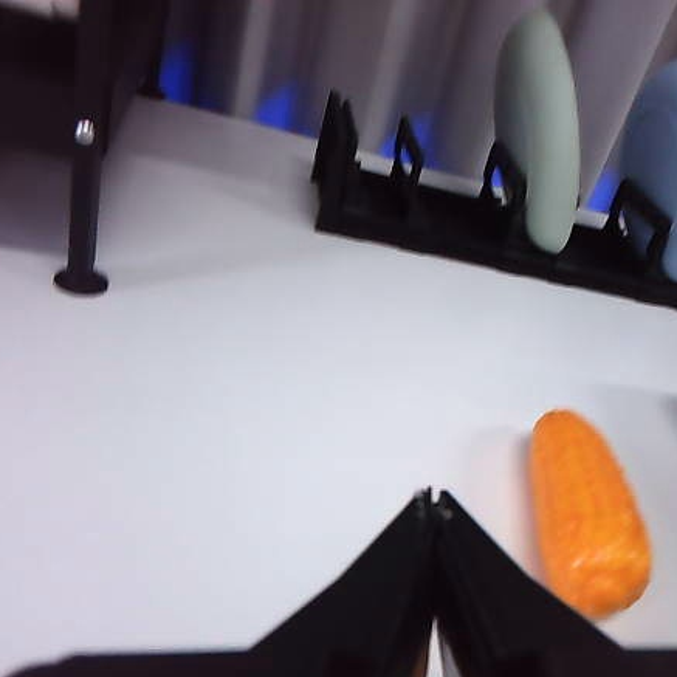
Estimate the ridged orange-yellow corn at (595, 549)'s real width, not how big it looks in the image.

0.047 meters, roughly.

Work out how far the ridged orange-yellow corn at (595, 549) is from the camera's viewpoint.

It's about 0.302 meters away.

